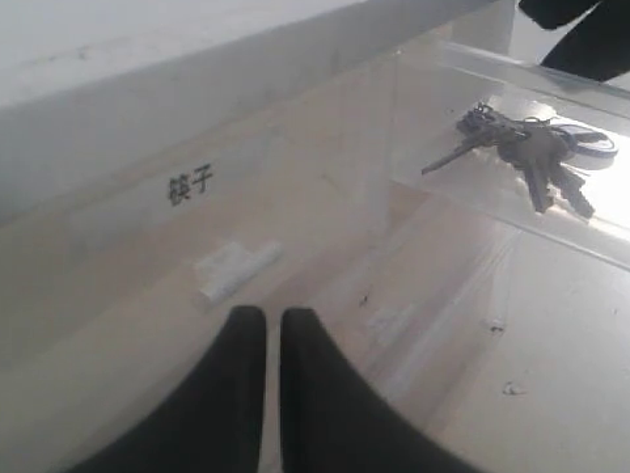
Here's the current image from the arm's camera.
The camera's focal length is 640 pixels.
Could you estimate how far the spot at pixel column 313, row 58 is from the camera, in cm?
12.7 cm.
Measure the spot at pixel column 254, row 161 to the spot at pixel column 174, row 235, straight line. Report lengths in cm.
2.6 cm.
The bold dark label near column 190, row 185 and the spot at pixel column 66, row 436: distance, in cm? Not visible? Then just say "n/a".
4.9 cm.
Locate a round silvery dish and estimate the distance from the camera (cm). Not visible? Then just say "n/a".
n/a
